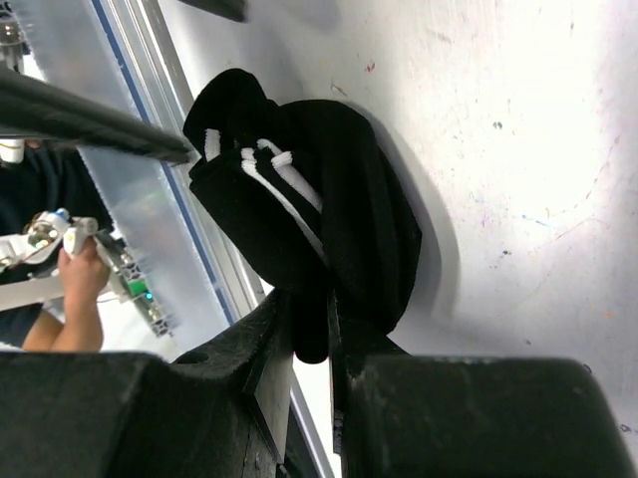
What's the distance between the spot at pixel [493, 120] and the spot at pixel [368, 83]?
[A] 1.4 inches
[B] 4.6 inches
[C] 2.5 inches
A
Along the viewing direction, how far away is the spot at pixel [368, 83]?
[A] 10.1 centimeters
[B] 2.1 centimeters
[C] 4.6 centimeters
A
